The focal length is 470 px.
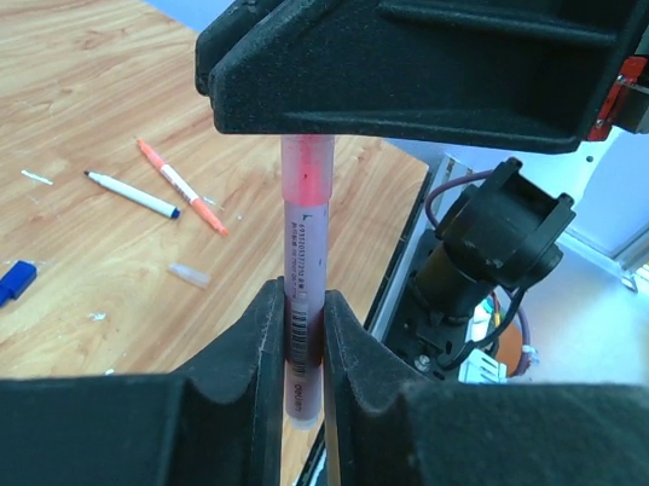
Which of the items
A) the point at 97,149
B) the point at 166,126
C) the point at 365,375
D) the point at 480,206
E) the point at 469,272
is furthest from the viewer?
the point at 166,126

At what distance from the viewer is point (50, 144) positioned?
404 millimetres

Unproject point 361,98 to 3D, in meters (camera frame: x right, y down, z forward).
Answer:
(0.007, -0.029, 0.094)

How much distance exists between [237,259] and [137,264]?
0.083 metres

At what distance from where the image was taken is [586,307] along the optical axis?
0.574m

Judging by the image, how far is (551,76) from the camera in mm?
106

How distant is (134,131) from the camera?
462mm

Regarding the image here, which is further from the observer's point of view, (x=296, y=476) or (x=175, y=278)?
(x=175, y=278)

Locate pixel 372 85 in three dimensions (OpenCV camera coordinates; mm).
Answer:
(9, -31, 93)

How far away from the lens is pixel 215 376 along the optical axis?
8.0 centimetres

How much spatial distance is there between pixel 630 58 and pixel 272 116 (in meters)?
0.077

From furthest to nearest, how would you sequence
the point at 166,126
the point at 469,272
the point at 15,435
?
the point at 166,126 > the point at 469,272 > the point at 15,435

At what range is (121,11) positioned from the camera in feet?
2.040

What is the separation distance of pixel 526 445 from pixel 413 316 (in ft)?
1.332

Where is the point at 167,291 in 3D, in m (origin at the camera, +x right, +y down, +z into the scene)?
(-0.118, 0.037, 0.351)

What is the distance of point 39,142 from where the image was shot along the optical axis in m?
0.401

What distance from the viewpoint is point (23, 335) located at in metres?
0.286

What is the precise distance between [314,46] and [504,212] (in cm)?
30.1

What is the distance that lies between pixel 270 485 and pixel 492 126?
89 mm

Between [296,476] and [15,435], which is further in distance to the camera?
[296,476]

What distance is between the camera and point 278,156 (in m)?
0.532

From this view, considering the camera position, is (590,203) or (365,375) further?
(590,203)

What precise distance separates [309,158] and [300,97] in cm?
1.9
